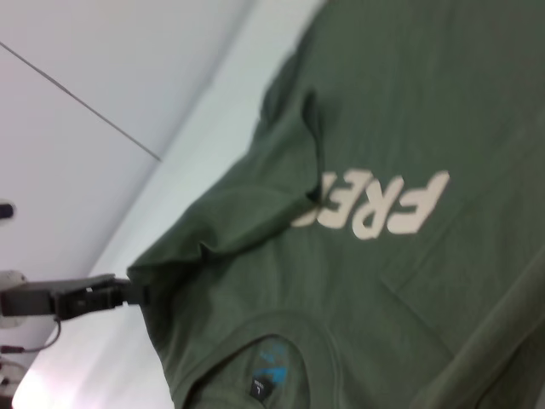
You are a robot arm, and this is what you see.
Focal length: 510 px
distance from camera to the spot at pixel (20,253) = 32.4 inches.
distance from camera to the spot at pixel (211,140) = 31.1 inches.
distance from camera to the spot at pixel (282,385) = 13.4 inches.
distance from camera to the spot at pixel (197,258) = 20.5 inches.
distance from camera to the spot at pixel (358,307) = 13.0 inches.
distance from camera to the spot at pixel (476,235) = 11.5 inches.
